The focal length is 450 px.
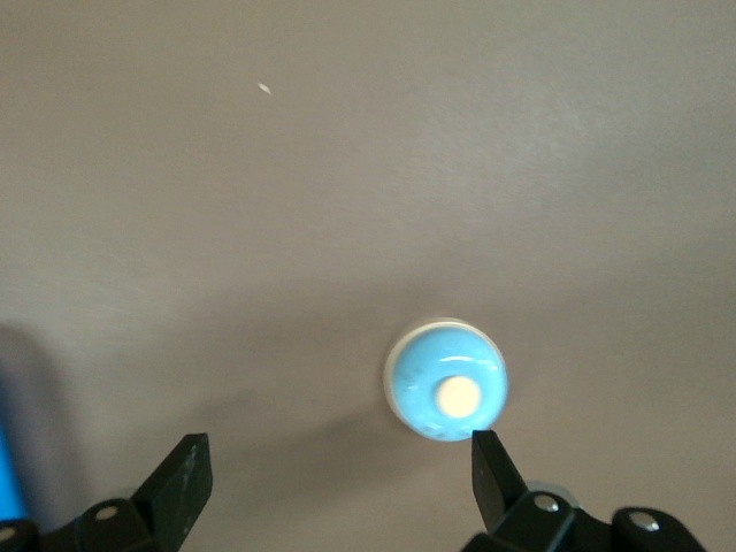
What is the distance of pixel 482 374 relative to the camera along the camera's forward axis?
0.716 ft

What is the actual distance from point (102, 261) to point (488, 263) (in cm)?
21.6

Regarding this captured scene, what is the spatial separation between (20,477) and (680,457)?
384mm

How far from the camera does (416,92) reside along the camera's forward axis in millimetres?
243

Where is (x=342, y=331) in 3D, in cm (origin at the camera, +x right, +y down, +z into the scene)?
(-1.6, 3.0, 25.2)

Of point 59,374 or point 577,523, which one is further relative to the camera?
point 59,374

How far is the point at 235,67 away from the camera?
242 millimetres

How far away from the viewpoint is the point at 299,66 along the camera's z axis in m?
0.24

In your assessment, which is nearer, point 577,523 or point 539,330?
point 577,523

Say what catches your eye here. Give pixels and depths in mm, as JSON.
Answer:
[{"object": "bench", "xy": [346, 174], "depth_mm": 246}, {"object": "blue bell", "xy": [445, 395], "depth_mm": 215}]

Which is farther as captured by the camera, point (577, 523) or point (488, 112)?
point (488, 112)

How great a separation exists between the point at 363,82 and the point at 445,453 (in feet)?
0.70

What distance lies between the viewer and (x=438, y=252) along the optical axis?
24.9cm

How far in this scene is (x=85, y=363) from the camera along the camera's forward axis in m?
0.25

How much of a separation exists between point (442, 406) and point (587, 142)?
165 mm

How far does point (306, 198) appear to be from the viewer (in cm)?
24.7

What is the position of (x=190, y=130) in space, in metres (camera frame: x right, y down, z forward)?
(-0.099, -0.081, 0.244)

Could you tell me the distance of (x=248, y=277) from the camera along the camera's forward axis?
0.818ft
